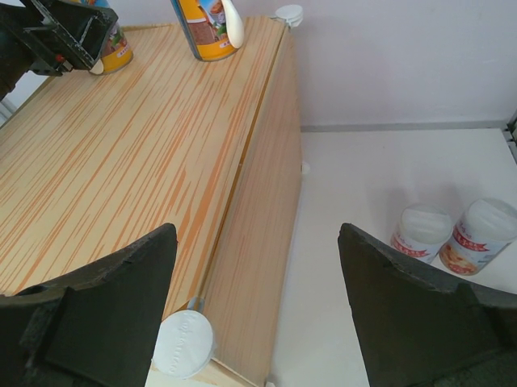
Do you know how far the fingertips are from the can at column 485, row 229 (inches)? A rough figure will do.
15

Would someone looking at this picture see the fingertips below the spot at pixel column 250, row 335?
no

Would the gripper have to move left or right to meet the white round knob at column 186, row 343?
left

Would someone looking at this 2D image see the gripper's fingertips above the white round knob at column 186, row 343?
yes

